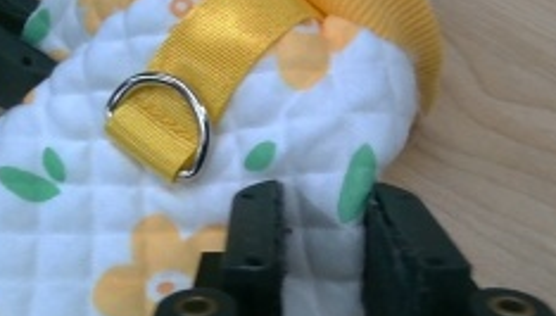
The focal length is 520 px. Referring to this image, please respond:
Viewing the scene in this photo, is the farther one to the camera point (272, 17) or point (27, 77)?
point (27, 77)

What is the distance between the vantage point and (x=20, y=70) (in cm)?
14.2

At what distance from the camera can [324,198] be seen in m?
0.091

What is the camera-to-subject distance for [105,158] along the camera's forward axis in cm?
9.5

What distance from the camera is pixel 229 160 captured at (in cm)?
9.4

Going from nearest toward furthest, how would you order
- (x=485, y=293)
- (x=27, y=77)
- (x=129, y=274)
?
(x=485, y=293) < (x=129, y=274) < (x=27, y=77)

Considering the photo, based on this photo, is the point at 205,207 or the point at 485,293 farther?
the point at 205,207

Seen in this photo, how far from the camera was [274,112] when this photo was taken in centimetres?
9.3

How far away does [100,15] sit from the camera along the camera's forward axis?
11.3 centimetres

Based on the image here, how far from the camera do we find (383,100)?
0.096 m

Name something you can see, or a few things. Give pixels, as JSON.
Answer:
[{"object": "metal ring", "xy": [162, 127]}]

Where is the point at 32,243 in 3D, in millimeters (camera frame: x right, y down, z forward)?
(-44, 15, 92)

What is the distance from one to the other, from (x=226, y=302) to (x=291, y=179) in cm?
3.3

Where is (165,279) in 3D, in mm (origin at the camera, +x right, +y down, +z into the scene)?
(-20, 22, 91)

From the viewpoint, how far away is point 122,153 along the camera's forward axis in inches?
3.75

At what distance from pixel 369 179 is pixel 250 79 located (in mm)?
28

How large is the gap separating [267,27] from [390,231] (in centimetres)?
4.7

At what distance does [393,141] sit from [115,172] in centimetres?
5.2
